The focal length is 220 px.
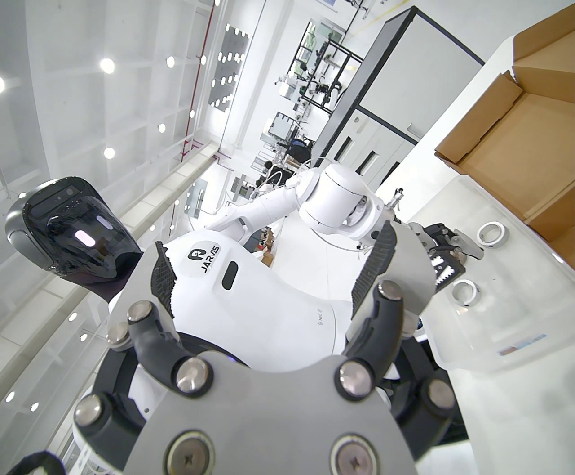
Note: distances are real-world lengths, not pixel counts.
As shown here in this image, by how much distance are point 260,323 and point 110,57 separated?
487.1 cm

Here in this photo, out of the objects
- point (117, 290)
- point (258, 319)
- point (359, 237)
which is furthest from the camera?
point (117, 290)

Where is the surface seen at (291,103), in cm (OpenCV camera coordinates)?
(35.0, -297.3, 496.0)

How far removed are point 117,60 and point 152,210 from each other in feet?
8.82

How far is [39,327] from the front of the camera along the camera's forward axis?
305.5cm

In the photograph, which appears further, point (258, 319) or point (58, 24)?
point (58, 24)

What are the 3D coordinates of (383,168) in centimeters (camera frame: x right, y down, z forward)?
(50.4, -29.6, 99.6)

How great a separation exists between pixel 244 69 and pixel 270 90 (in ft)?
2.48

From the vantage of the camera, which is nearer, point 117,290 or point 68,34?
point 117,290

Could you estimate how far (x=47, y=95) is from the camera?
270.6cm

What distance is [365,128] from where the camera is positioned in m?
0.90

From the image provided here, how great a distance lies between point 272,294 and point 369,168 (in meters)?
0.83

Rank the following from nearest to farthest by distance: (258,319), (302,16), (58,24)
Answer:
(258,319), (58,24), (302,16)

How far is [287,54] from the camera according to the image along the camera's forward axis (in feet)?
14.70

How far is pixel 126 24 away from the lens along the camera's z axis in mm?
3206

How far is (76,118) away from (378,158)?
4.44 metres

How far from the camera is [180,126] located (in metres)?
5.41

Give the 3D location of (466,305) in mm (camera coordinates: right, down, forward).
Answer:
(346, 135, 368)

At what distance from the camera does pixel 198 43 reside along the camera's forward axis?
474.2cm

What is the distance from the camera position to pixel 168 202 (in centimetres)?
495.7

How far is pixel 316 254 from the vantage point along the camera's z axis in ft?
12.46

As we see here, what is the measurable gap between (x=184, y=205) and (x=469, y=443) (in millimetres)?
6503

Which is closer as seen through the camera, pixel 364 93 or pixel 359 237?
pixel 359 237
